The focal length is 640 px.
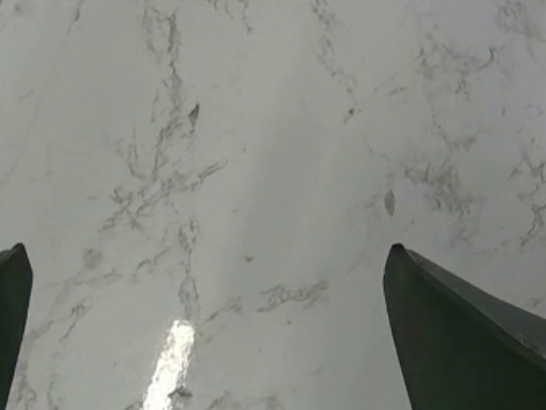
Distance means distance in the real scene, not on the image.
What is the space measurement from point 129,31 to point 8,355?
1.038 ft

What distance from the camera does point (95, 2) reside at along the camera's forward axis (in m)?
0.423

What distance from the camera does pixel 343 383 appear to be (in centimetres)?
32.3

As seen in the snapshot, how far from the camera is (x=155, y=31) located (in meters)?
0.404

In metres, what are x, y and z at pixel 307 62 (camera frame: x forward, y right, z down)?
(0.374, 0.020, -0.084)

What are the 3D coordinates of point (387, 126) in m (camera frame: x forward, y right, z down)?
(0.353, 0.062, -0.043)

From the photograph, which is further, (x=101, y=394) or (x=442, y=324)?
(x=101, y=394)

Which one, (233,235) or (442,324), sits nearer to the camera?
(442,324)

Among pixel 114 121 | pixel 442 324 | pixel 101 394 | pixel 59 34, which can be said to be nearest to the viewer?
pixel 442 324

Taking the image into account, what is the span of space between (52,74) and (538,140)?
11.81 inches

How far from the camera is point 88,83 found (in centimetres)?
40.7

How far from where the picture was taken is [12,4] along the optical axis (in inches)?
17.33

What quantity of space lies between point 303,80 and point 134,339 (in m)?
0.176

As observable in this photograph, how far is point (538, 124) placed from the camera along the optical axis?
33.5 cm

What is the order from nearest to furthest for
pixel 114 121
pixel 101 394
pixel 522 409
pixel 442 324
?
pixel 522 409
pixel 442 324
pixel 101 394
pixel 114 121

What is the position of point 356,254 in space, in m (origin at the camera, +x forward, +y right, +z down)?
(0.338, 0.043, 0.025)

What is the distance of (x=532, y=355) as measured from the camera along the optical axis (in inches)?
3.55

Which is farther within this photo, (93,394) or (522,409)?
(93,394)

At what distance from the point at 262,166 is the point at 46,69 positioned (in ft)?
0.568

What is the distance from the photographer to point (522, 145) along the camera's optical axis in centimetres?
33.4

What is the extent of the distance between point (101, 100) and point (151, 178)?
6.8 centimetres

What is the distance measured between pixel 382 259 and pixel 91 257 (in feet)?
0.552

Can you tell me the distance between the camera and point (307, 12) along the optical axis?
383mm
